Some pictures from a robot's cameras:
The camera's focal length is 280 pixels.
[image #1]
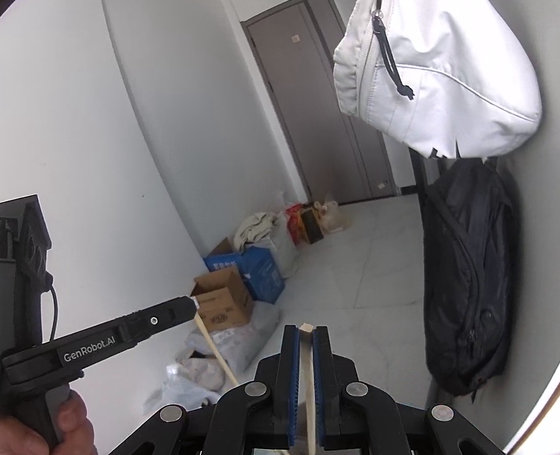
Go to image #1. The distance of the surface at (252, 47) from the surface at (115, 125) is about 1.64 meters.
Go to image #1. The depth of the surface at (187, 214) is 1.45 meters.
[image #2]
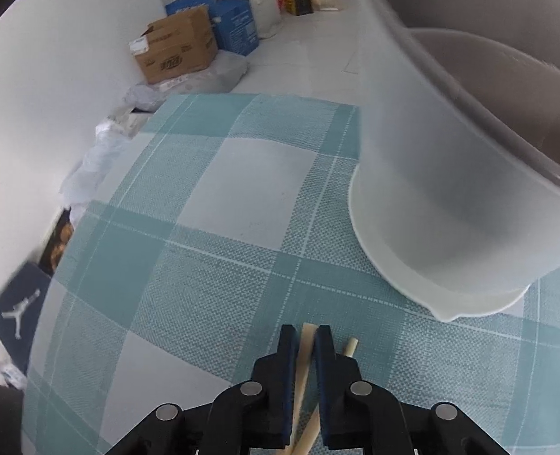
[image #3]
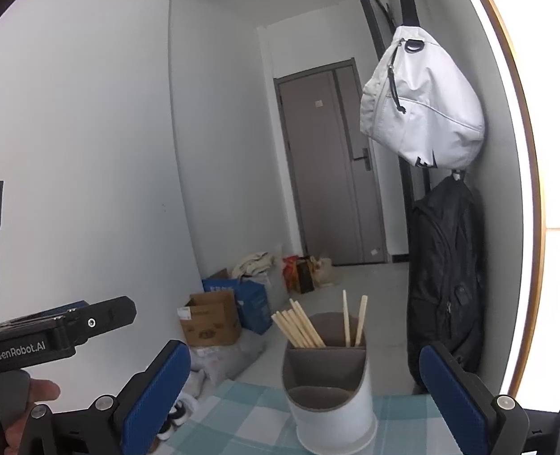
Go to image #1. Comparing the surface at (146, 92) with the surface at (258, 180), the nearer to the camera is the surface at (146, 92).
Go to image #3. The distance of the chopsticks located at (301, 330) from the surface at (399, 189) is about 2.25 meters.
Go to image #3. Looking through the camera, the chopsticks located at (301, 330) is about 0.35 meters away.
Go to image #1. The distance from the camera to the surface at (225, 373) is 1.11 meters.
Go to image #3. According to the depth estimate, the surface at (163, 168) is 1.34 meters from the camera.
